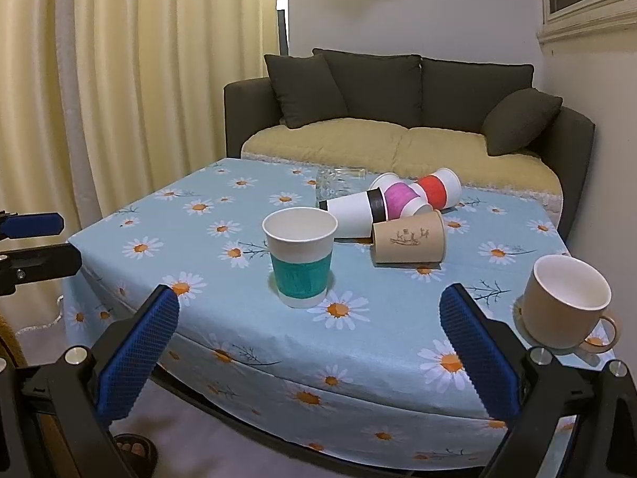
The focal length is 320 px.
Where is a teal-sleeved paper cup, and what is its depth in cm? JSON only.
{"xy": [297, 274], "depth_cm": 31.0}
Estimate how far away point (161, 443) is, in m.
0.48
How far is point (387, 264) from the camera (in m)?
0.41
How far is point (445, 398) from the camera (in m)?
0.23
